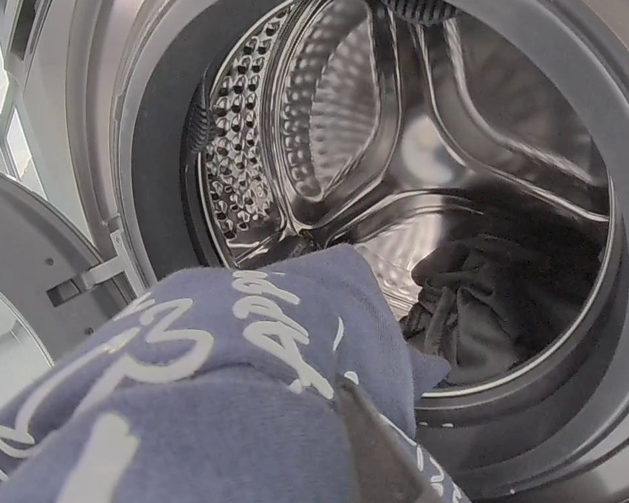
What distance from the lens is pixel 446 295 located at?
31.0 cm

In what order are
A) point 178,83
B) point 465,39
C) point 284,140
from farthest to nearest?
point 284,140
point 465,39
point 178,83

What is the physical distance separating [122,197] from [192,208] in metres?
0.069

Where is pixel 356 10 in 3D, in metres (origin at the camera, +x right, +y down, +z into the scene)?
(0.055, -0.297, 0.361)

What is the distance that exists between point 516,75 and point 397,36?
0.460 ft

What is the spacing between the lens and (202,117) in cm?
23.0

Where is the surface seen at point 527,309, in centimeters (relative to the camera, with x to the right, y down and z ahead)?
(19.6, 5.9, 29.2)

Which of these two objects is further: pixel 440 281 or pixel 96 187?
pixel 440 281

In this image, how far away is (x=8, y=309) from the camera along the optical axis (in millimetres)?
234

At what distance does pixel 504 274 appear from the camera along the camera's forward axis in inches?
12.25

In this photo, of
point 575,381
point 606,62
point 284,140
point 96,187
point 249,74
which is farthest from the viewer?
point 284,140

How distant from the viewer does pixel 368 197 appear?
0.447 metres

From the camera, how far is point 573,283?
308 millimetres

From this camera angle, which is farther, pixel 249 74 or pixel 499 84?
pixel 249 74

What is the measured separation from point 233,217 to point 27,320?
29.3 cm

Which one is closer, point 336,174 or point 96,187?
point 96,187

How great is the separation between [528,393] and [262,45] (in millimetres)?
455

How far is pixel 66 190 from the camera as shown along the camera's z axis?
0.301m

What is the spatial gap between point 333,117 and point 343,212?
0.441ft

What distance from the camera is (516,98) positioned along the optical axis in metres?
0.311

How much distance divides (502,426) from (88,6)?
0.378 metres

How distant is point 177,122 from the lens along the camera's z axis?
218 millimetres

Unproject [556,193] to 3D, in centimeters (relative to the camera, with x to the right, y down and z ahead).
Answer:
(27.1, -5.6, 33.4)
